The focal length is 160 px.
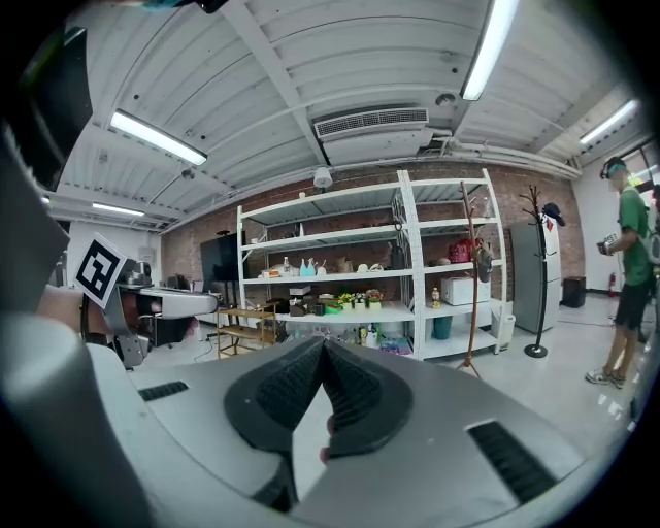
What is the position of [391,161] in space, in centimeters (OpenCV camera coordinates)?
(88.6, -140.7, 181.5)

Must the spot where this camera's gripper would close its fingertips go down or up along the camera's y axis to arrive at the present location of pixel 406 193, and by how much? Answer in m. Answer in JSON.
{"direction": "up", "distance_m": 0.737}

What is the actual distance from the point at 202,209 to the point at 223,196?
0.774m

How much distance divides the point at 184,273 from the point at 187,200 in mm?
1846

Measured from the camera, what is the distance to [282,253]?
94.48 inches

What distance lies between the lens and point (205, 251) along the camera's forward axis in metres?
2.367

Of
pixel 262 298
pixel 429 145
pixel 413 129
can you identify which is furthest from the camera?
pixel 262 298

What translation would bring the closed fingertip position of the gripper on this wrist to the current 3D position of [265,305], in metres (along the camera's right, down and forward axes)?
(-0.629, 0.375, 1.463)

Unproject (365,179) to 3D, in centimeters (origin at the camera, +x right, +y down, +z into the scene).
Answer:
(56.9, -122.7, 206.5)

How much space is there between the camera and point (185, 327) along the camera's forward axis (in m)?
0.184

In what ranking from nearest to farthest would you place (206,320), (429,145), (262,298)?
(429,145) → (262,298) → (206,320)

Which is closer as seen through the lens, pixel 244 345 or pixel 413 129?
pixel 413 129

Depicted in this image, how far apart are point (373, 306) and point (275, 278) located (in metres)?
1.120

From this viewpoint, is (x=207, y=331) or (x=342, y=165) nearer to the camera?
(x=342, y=165)

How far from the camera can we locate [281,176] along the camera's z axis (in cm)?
226.7

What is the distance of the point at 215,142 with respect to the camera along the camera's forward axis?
4.968 feet

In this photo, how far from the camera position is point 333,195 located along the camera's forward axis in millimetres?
1511

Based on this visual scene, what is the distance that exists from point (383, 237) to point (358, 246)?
1.158 ft

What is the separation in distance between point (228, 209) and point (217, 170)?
0.817 m

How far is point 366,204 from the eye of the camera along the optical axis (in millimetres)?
1900

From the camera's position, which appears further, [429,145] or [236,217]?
[236,217]

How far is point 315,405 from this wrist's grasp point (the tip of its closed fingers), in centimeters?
156.3

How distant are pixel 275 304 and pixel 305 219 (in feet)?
4.150

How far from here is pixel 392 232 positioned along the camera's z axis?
154.2 centimetres

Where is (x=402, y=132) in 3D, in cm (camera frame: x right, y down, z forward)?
(88.2, -152.7, 138.4)

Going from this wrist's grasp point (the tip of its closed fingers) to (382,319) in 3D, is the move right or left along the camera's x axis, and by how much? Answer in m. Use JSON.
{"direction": "right", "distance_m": 0.536}

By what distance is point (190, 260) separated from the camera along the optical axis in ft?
10.353
